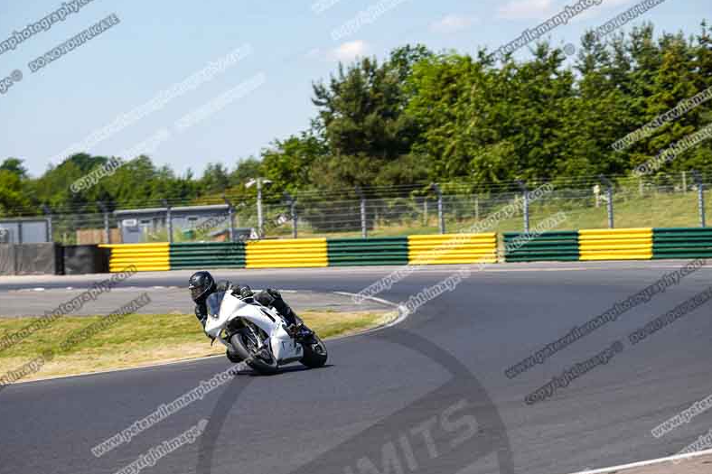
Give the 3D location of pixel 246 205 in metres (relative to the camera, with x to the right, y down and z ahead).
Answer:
(-3.93, -1.13, 35.31)

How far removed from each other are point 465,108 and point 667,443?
54440mm

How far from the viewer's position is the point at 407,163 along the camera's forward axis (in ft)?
193

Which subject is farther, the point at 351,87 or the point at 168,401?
the point at 351,87

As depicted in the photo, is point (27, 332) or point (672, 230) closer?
point (27, 332)

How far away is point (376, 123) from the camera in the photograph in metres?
60.4

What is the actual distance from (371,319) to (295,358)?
18.9 feet

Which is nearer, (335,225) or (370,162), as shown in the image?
(335,225)

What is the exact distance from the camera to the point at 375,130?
198 feet

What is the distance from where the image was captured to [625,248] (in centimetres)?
2648

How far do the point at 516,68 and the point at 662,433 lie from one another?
2121 inches

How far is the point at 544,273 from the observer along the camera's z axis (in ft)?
78.5

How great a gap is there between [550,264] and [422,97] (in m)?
47.8

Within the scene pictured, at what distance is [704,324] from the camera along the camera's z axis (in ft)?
43.0

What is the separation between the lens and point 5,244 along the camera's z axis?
34.5 metres

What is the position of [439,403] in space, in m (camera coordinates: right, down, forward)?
(0.70, 1.39, 8.23)

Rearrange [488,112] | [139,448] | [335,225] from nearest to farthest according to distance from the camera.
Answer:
[139,448]
[335,225]
[488,112]

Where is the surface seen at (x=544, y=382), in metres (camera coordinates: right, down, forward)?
(1.76, 1.36, 9.19)

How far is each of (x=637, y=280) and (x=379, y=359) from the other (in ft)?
34.7

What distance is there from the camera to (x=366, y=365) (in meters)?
11.0

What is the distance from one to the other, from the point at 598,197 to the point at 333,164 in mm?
30884

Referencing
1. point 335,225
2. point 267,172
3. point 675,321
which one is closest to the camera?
point 675,321

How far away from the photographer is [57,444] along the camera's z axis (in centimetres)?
735
